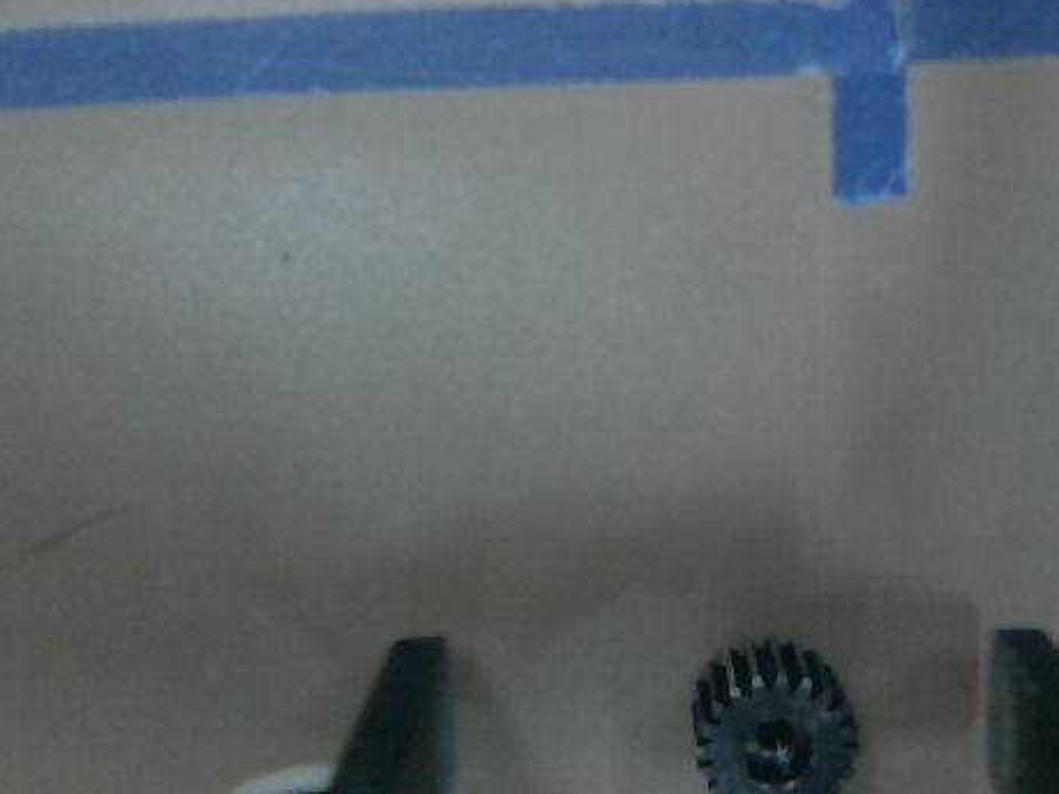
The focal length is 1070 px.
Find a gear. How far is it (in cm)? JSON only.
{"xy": [771, 712], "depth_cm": 14.3}
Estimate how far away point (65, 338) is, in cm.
14.2
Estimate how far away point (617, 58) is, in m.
0.138
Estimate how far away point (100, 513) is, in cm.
14.6
